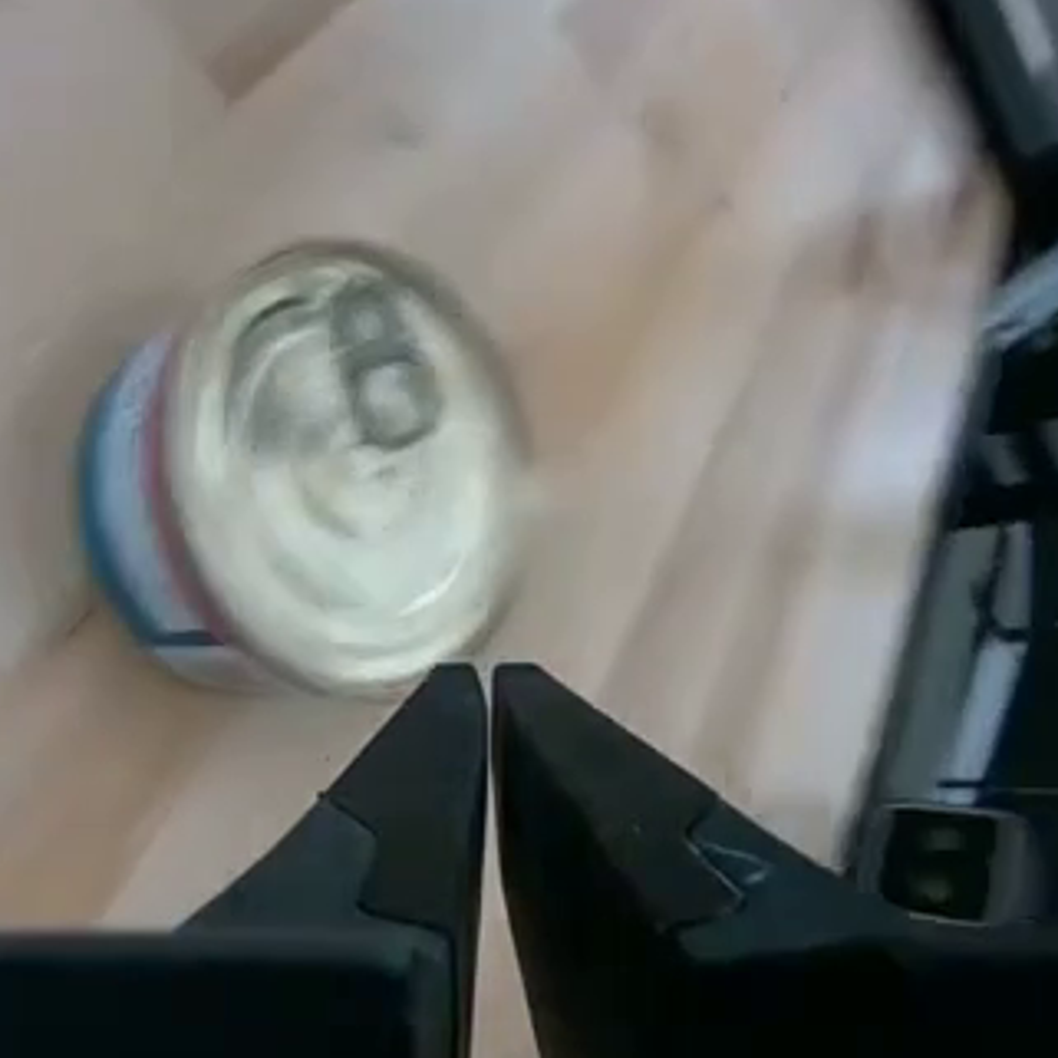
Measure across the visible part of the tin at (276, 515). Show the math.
Physical span: about 9.0 cm
Opposite edges: (127, 622), (495, 361)
Span in the image = sqrt((495 - 127)^2 + (622 - 361)^2) = 451 px
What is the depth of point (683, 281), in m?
0.359
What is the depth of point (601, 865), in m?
0.068
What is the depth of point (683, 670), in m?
0.327
